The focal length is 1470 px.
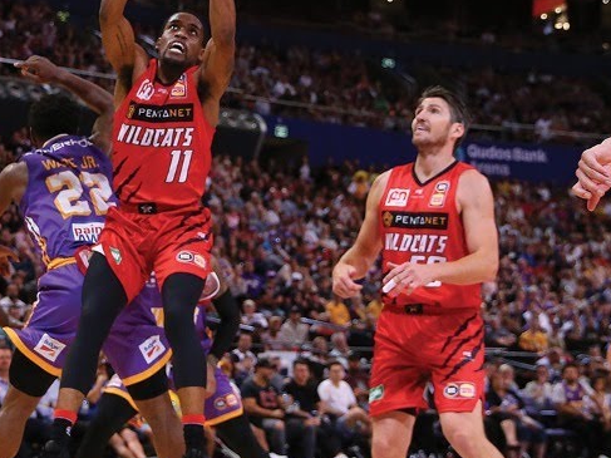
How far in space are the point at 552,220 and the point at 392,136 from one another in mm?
4084

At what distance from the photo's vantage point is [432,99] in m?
6.88

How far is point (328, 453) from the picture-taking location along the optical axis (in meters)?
16.8

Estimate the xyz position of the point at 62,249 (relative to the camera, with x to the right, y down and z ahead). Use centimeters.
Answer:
(-132, 11, 792)

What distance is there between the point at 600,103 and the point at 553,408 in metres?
20.6

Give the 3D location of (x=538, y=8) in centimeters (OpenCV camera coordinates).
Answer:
(658, -623, 4148)

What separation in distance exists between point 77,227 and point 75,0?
81.1ft

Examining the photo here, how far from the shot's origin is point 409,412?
6.73 meters

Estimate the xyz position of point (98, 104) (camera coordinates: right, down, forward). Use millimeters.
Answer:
(-1080, -648, 7611)

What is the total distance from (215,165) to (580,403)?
29.5ft

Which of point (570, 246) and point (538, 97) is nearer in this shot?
point (570, 246)

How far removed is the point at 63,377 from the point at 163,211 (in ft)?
2.86

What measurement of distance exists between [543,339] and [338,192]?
8640mm

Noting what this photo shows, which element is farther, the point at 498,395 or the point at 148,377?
the point at 498,395

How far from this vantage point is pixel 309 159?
32.2 metres

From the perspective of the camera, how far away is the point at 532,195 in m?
33.9

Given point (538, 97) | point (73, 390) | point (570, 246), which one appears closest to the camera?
point (73, 390)

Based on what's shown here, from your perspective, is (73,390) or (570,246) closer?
(73,390)

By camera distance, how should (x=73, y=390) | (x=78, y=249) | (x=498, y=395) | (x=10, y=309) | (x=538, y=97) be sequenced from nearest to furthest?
(x=73, y=390) → (x=78, y=249) → (x=10, y=309) → (x=498, y=395) → (x=538, y=97)

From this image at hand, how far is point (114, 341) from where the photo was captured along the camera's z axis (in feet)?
24.4

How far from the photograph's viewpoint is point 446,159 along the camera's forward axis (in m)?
6.93

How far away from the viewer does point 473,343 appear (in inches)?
265

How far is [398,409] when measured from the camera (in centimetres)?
671
